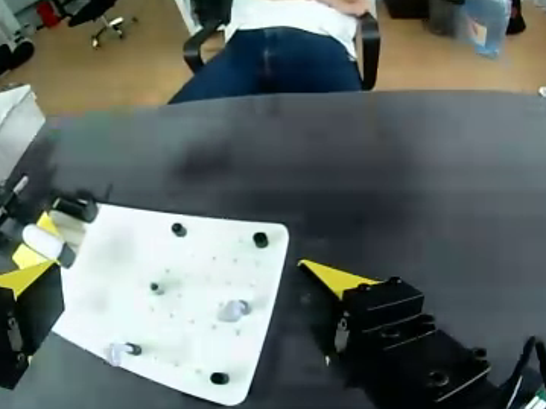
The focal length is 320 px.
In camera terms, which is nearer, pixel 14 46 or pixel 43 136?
pixel 43 136

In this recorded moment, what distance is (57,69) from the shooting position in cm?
241.3

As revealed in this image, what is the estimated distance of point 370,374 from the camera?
6.5cm

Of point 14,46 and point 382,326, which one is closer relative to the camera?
point 382,326

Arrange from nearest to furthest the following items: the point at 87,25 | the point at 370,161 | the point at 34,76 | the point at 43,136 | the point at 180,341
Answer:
the point at 180,341
the point at 370,161
the point at 43,136
the point at 34,76
the point at 87,25

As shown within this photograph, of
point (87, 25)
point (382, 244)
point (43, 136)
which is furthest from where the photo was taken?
point (87, 25)

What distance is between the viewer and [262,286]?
0.260 m

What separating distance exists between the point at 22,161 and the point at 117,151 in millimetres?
227

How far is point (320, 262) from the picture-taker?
26.9 centimetres

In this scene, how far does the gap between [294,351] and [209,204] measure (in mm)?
167

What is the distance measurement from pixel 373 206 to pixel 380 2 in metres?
2.157

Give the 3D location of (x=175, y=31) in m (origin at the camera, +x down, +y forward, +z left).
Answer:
(-1.377, 2.207, 0.725)

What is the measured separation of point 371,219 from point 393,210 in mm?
22

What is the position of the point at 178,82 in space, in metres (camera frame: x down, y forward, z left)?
(-0.737, 1.790, 0.555)

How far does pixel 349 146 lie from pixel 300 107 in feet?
0.276

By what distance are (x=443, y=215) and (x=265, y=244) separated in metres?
0.165

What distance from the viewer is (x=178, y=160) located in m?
0.361

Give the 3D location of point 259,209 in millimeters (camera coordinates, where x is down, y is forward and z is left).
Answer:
(4, 307, 13)

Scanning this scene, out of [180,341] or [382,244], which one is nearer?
[180,341]

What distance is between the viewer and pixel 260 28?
2.614 feet

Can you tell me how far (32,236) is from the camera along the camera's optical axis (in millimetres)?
258

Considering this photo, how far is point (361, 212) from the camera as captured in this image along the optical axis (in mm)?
286

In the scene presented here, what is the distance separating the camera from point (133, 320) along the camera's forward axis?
0.256 meters
